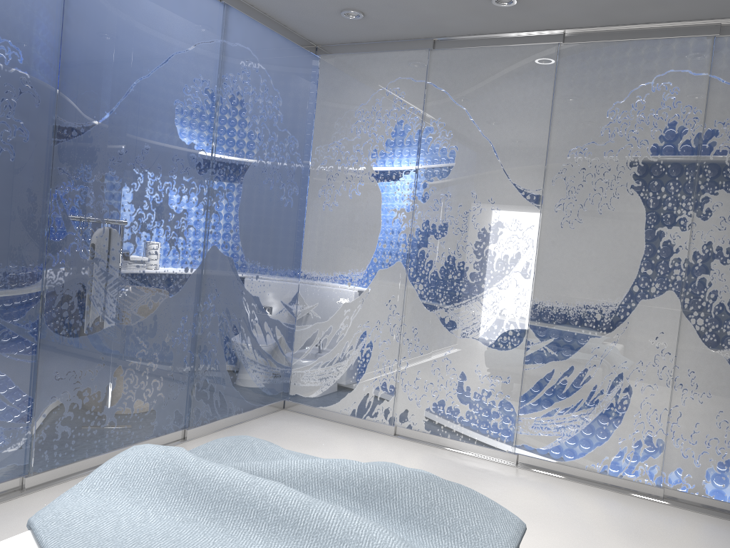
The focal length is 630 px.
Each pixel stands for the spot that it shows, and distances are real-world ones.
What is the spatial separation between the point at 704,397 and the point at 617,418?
0.49 metres

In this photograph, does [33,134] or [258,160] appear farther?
[258,160]

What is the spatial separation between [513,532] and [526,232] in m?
2.39

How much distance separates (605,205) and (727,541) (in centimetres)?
191

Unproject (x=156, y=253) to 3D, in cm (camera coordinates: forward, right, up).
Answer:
(356, -117, 11)

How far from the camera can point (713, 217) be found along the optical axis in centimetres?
359

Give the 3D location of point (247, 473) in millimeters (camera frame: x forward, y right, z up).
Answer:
(1955, -363, -616)

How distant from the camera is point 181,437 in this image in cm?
390

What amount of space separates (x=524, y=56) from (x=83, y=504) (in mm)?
3507

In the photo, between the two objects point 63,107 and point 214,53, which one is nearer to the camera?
point 63,107

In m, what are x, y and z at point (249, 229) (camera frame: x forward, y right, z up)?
(4.24, -0.78, 0.30)

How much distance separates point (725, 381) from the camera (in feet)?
11.7

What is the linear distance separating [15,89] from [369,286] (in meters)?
2.51

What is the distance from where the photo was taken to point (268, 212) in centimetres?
441

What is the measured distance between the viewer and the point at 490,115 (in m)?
4.13

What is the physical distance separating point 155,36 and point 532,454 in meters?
3.33

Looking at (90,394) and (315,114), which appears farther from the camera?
(315,114)

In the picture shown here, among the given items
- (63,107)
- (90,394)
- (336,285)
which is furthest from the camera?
(336,285)

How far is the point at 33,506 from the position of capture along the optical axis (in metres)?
2.85

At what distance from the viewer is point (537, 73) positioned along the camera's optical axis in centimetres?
399

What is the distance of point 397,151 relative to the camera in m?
4.40

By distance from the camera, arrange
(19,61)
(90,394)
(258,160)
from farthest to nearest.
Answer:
(258,160)
(90,394)
(19,61)

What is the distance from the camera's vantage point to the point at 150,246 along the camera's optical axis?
11.5 feet
